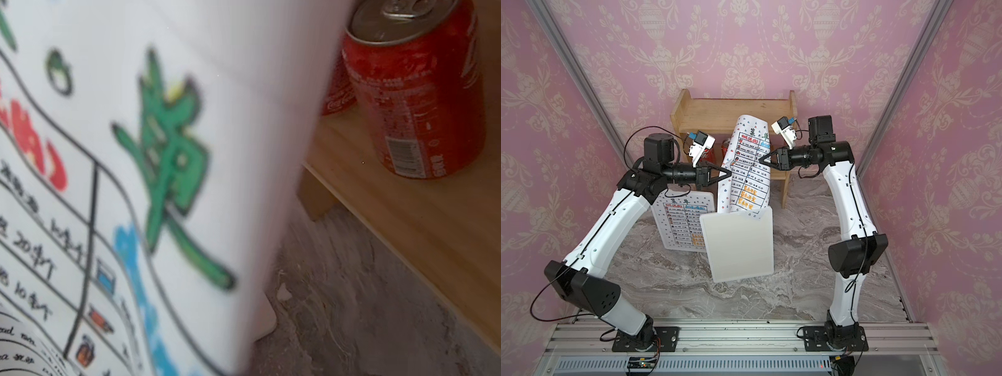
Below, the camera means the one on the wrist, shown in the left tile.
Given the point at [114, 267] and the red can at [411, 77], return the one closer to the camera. Looks like the point at [114, 267].
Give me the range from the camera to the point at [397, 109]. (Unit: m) Estimated at 0.248 meters.
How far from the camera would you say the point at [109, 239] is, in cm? It's 7.3 centimeters away.
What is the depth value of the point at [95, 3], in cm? It's 5.3 centimeters away.
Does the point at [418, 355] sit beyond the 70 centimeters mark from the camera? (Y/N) N.
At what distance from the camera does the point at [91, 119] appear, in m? The point at [91, 119] sits about 0.063 meters away.
